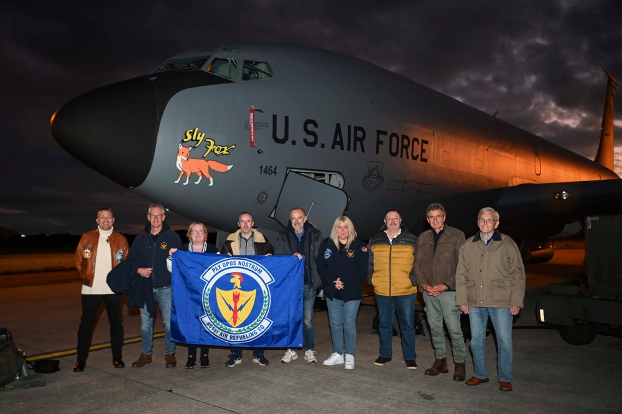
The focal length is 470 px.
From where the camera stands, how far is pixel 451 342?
5242 mm

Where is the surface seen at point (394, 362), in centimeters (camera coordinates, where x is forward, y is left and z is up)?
(580, -103, -191)

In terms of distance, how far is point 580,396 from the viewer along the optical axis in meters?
4.52

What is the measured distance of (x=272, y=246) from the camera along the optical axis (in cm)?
600

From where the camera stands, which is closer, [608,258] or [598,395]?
[598,395]

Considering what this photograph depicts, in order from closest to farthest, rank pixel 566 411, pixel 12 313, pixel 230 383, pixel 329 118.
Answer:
pixel 566 411 → pixel 230 383 → pixel 329 118 → pixel 12 313

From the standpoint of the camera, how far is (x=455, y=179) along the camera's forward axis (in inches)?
400

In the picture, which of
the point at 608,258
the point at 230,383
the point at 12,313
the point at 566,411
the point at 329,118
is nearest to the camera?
the point at 566,411

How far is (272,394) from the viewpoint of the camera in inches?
182

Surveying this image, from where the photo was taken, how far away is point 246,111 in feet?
22.1

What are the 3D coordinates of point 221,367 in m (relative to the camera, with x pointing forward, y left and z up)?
(5.64, 1.08, -1.92)

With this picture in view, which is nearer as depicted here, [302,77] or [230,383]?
[230,383]

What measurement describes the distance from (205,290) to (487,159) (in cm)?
828

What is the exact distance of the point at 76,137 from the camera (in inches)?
237

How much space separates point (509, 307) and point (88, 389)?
172 inches

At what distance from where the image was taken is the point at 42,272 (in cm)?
2053

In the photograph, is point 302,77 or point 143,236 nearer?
point 143,236

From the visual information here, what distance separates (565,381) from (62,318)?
334 inches

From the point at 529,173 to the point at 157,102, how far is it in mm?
10703

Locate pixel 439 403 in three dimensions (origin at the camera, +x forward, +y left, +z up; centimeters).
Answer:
(436, -119, -181)

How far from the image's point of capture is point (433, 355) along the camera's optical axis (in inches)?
242

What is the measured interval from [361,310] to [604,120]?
77.1 feet

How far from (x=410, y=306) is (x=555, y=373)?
174 cm
